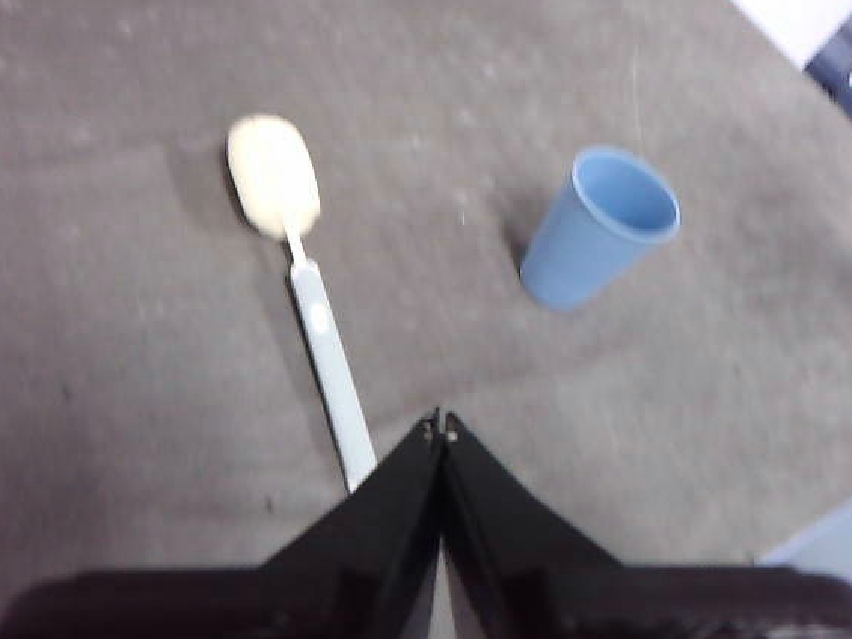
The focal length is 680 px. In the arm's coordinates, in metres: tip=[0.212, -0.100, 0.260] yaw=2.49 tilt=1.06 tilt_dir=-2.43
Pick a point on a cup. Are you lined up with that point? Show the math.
Cup: at (573, 243)
Going straight down, the gripper lands: below the picture
Offset right in the picture ≈ 0.160 m
Offset up in the picture ≈ 0.252 m
Picture right, in the arm's axes = (cos(yaw), sin(yaw)) = (cos(2.49), sin(2.49)) = (-0.795, 0.606)
Picture up, in the arm's axes = (-sin(yaw), cos(yaw)) = (-0.606, -0.795)
Move = offset right * picture right + offset up * picture up = 0.160 * (-0.795, 0.606) + 0.252 * (-0.606, -0.795) = (-0.280, -0.103) m
New position = tip + move = (0.212, -0.100) + (-0.280, -0.103) = (-0.068, -0.203) m
Distance to move = sqrt((-0.280)^2 + (-0.103)^2) = 0.298 m
Lined up (within 0.02 m)? 0.298 >= 0.02, so no
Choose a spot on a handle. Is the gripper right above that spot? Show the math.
Handle: at (332, 371)
Going straight down, the gripper lands: below the picture
Offset right in the picture ≈ 0.017 m
Offset up in the picture ≈ 0.162 m
Picture right, in the arm's axes = (cos(yaw), sin(yaw)) = (cos(2.49), sin(2.49)) = (-0.795, 0.606)
Picture up, in the arm's axes = (-sin(yaw), cos(yaw)) = (-0.606, -0.795)
Move = offset right * picture right + offset up * picture up = 0.017 * (-0.795, 0.606) + 0.162 * (-0.606, -0.795) = (-0.112, -0.118) m
New position = tip + move = (0.212, -0.100) + (-0.112, -0.118) = (0.100, -0.218) m
Distance to move = sqrt((-0.112)^2 + (-0.118)^2) = 0.163 m
Lined up (within 0.02 m)? 0.163 >= 0.02, so no
